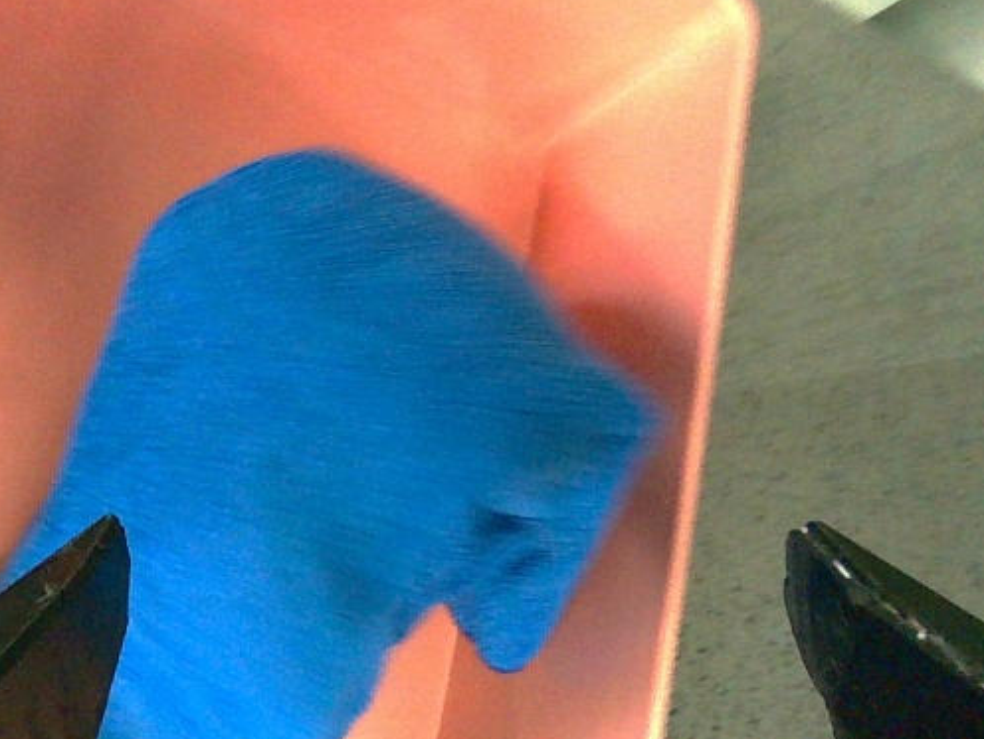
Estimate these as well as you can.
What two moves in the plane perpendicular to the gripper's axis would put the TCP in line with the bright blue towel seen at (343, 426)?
left by 1.7 cm and down by 3.8 cm
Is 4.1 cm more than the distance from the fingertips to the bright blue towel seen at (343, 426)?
no
